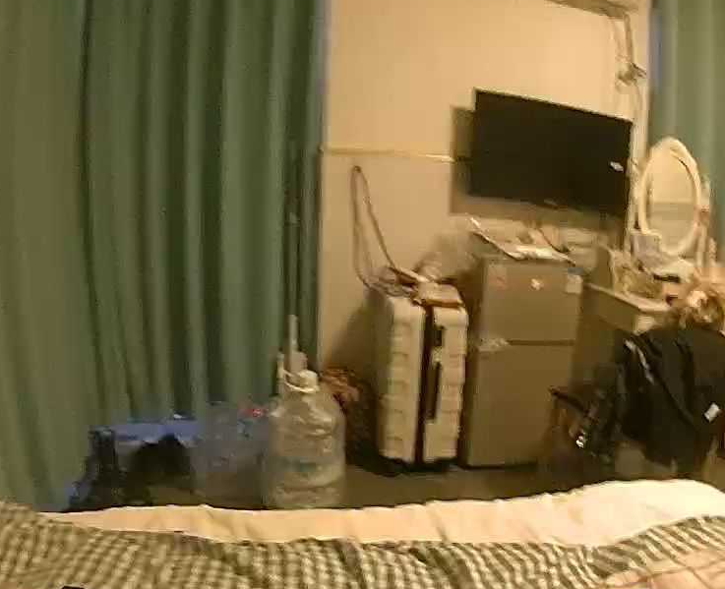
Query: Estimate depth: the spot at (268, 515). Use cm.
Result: About 82.1cm
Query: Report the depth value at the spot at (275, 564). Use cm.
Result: About 59.6cm
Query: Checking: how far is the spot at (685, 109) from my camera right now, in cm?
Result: About 242.5cm
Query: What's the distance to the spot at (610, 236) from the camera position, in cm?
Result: About 249.8cm
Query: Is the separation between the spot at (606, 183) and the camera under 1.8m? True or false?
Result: False
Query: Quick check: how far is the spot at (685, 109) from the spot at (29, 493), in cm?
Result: About 297.7cm
